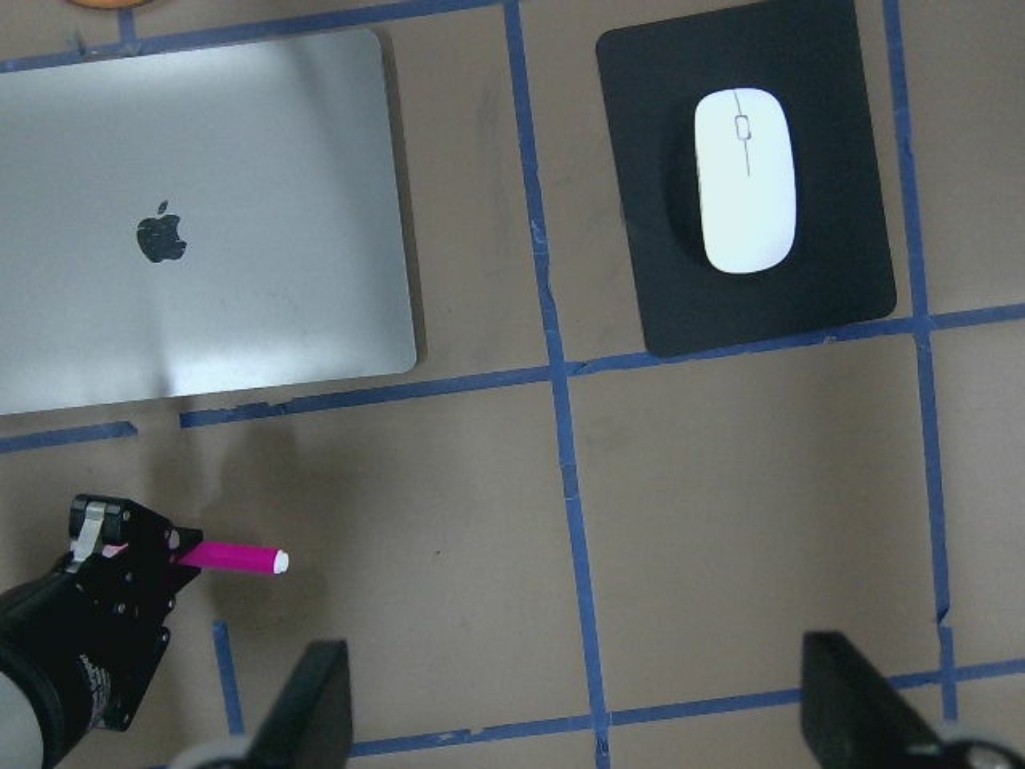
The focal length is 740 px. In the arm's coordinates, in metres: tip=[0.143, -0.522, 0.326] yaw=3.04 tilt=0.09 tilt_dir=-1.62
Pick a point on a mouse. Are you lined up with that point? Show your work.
Mouse: at (742, 132)
Going straight down, the gripper lands at: (539, 462)
Gap right in the image ~ 0.127 m
Gap up in the image ~ 0.203 m
Image right, in the arm's axes = (cos(yaw), sin(yaw)) = (cos(3.04), sin(3.04)) = (-0.995, 0.101)
Image up, in the arm's axes = (-sin(yaw), cos(yaw)) = (-0.101, -0.995)
Move = gap right * image right + gap up * image up = 0.127 * (-0.995, 0.101) + 0.203 * (-0.101, -0.995) = (-0.147, -0.189) m
Goal = tip + move = (0.143, -0.522) + (-0.147, -0.189) = (-0.004, -0.711) m
Length of the move = sqrt((-0.147)**2 + (-0.189)**2) = 0.239 m
Lined up (within 0.02 m)? 0.239 >= 0.02, so no
